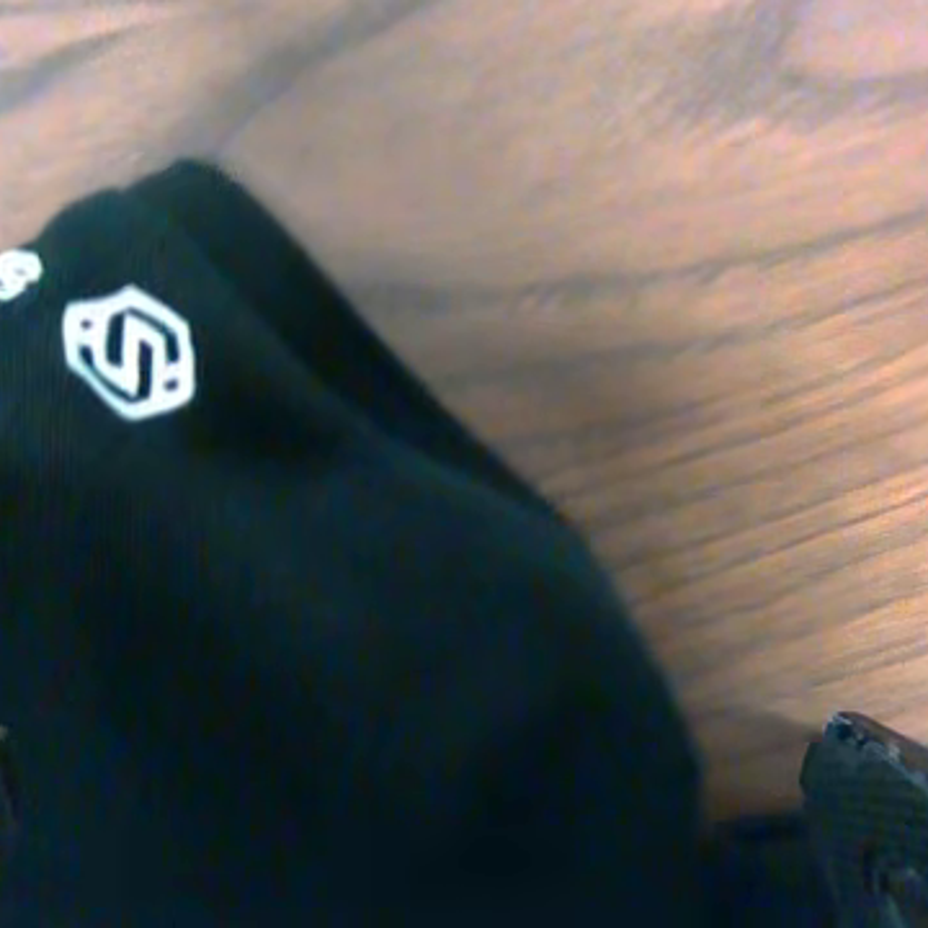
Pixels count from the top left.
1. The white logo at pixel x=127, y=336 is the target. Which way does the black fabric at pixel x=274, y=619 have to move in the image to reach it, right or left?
Left
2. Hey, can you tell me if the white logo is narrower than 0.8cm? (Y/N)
N
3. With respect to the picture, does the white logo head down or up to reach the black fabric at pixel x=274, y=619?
Down
